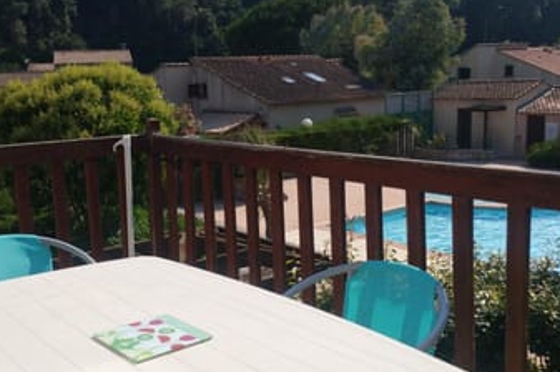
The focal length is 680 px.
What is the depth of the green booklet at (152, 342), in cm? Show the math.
Edge pixels: (92, 338), (211, 335)
True size ≈ 26.1 cm
Size in the image = √((211 − 92)² + (338 − 335)²) = 119 px
Depth = focal length × true size ÷ size in the image = 680 × 26.1 ÷ 119 = 149.1 cm
